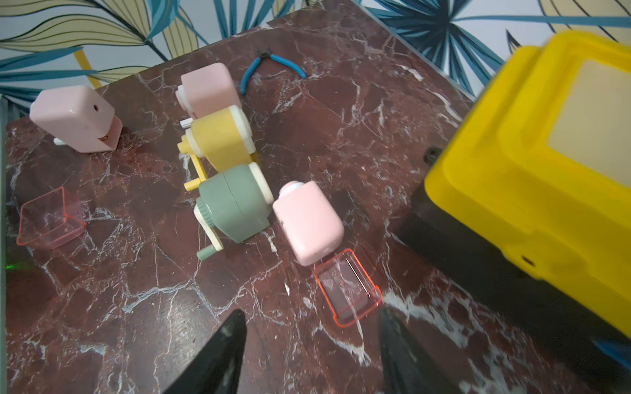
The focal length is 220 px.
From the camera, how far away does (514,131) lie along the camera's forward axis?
13.0 cm

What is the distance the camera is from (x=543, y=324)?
0.199m

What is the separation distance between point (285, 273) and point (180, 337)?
0.131m

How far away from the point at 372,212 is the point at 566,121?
194 mm

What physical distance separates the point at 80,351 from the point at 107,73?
1.581ft

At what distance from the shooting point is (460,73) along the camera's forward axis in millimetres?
411

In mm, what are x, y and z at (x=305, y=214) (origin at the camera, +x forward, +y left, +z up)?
(219, 4, -19)

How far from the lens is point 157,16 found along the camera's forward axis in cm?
43.5

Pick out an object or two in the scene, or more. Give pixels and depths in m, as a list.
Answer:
- tray (348,286): 0.265 m
- green sharpener (232,205): 0.226 m
- pink sharpener (307,221): 0.216 m

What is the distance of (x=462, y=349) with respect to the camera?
0.779ft

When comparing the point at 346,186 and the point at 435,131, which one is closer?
the point at 346,186

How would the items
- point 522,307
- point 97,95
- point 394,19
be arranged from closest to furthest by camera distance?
point 522,307
point 97,95
point 394,19

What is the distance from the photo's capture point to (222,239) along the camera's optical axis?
29.2 cm

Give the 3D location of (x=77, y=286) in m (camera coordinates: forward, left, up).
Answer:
(0.271, 0.285, -0.106)

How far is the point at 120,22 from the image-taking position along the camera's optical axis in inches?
16.30

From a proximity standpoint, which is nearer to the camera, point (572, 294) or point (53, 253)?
point (572, 294)

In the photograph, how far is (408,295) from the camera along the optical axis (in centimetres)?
26.0

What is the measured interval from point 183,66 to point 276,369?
496 mm
